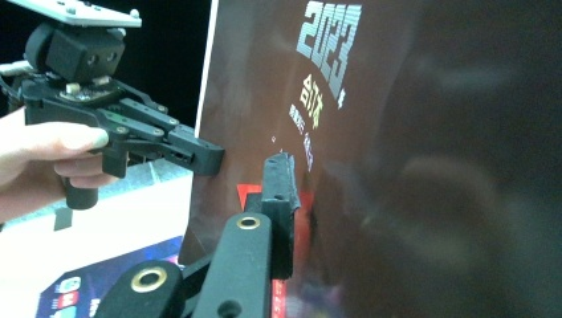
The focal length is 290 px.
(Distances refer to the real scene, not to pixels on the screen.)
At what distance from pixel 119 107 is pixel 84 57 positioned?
0.044m

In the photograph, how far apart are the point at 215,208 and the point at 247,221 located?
0.157 meters

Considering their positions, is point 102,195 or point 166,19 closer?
point 102,195

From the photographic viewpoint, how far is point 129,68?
1.118m

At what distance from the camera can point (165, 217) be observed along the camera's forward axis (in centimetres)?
36.9

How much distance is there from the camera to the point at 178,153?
0.209 metres

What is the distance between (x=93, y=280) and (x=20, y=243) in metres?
0.126

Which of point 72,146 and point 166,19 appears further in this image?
point 166,19

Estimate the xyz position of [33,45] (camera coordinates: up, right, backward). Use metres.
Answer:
(0.073, -0.159, -0.184)

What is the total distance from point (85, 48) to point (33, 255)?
0.870 ft

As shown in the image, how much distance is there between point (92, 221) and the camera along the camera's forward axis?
0.363 metres

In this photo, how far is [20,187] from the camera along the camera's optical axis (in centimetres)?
22.9

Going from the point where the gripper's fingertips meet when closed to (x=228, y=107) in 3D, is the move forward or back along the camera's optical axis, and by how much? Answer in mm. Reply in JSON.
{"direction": "forward", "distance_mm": 91}

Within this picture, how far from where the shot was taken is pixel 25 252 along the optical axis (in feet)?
1.054

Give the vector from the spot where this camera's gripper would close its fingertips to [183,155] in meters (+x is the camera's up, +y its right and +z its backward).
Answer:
(0.009, -0.079, -0.098)

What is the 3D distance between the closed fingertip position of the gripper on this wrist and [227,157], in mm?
108

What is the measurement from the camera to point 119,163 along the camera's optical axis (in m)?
0.206

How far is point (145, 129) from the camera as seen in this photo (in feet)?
0.667

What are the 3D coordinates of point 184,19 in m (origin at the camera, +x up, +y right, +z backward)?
(0.553, -0.377, -1.135)

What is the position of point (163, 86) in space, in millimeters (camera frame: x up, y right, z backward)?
(308, -498, -1230)

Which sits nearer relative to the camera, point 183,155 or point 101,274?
point 183,155

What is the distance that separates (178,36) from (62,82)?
1.081 metres

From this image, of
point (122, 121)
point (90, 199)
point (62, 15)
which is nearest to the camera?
point (62, 15)

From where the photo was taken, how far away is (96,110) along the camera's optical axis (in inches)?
7.83

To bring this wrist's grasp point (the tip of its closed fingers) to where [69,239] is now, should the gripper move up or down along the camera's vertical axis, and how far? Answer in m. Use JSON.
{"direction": "down", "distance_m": 0.089}

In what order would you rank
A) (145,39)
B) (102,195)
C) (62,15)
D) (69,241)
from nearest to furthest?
1. (62,15)
2. (69,241)
3. (102,195)
4. (145,39)

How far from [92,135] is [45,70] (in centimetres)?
6.4
